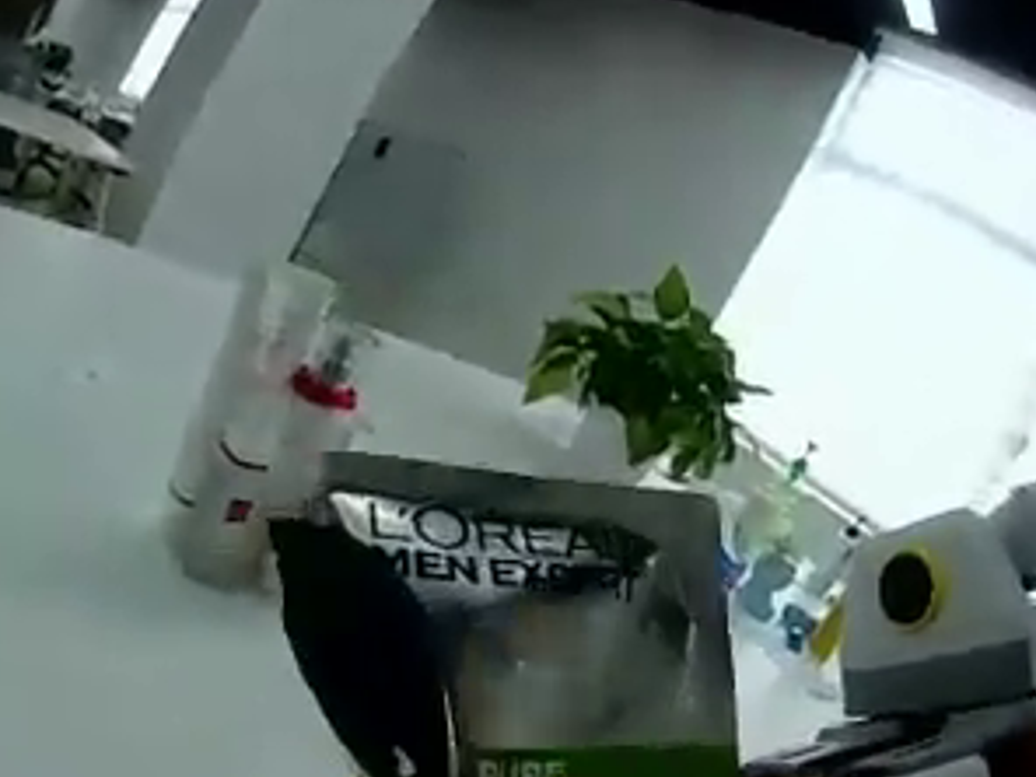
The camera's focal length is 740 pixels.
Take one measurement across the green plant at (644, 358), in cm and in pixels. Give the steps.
Physical size ≈ 30.8 cm
Opposite edges: (572, 315), (729, 409)
Size in pixels = √((729 - 572)² + (409 - 315)²) = 183 px
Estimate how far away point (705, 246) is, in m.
2.610
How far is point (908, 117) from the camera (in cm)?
215.7
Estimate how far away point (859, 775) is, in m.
0.135
